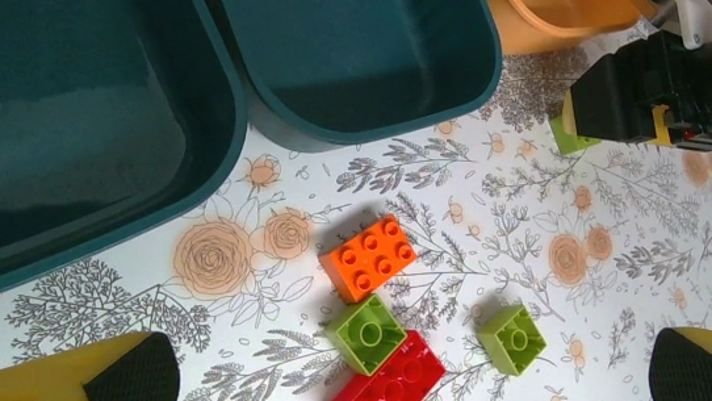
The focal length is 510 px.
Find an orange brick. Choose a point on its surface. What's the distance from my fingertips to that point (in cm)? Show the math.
Where the fingertips would meet: pixel (412, 353), depth ≈ 9.4 cm
Orange brick: pixel (368, 257), depth ≈ 29.3 cm
Forward = object depth - fingertip depth = 29.3 - 9.4 = 19.9 cm
Right of the fingertips ≈ -2.1 cm
Down from the fingertips ≈ 1.7 cm
Distance = sqrt(forward^2 + right^2 + down^2) = sqrt(19.9^2 + (-2.1)^2 + 1.7^2) = 20.1 cm
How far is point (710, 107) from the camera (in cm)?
31.4
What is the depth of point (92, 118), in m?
0.256
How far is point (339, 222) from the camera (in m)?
0.311
